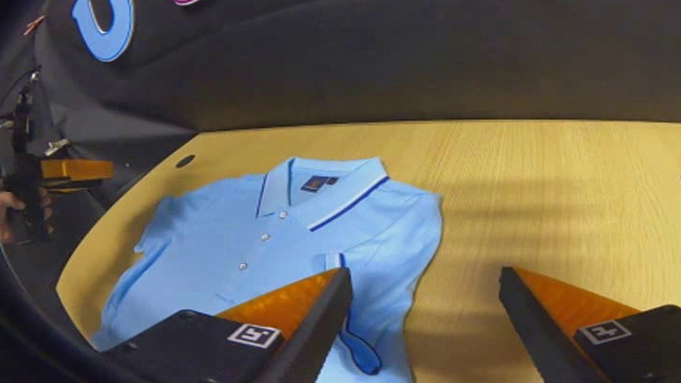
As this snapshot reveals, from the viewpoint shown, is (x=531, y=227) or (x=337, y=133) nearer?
(x=531, y=227)

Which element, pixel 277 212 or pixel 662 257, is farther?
pixel 277 212

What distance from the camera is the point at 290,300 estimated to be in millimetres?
122

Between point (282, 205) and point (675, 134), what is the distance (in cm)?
52.1

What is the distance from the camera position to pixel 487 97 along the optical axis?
0.333 meters

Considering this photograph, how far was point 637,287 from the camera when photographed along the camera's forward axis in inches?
5.17

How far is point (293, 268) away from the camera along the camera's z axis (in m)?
0.291

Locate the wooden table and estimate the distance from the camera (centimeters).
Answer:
(571,186), 22.8 centimeters

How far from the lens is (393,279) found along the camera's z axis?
237 millimetres

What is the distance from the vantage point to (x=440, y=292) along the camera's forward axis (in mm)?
217

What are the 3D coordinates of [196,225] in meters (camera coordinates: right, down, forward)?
(-0.217, 0.062, 0.412)

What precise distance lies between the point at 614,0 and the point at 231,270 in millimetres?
514

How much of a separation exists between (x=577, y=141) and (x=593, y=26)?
0.160 m

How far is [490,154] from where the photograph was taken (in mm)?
313

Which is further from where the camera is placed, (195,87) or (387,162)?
(195,87)

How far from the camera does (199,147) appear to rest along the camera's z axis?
27.62 inches

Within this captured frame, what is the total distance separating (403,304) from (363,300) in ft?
0.109

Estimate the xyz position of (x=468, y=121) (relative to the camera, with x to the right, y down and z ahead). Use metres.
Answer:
(0.178, -0.111, 0.381)
